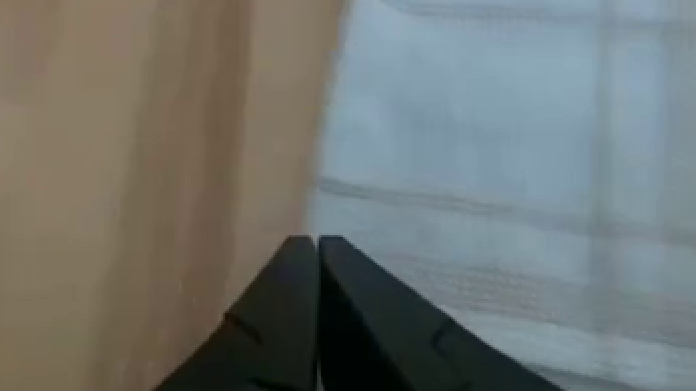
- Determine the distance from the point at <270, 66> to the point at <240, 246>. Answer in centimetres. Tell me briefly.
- ~3.8 cm
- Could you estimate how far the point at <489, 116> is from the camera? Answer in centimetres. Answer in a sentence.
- It's 12.5 cm away.
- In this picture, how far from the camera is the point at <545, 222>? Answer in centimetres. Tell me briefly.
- Looks like 11.9 cm.
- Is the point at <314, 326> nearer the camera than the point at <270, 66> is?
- yes
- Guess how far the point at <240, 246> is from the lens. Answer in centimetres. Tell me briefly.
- Somewhere near 12.2 cm.
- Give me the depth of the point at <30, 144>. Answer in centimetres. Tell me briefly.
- Somewhere near 13.1 cm.
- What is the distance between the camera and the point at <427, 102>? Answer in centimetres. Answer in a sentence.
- The camera is 12.7 cm from the point at <427, 102>.
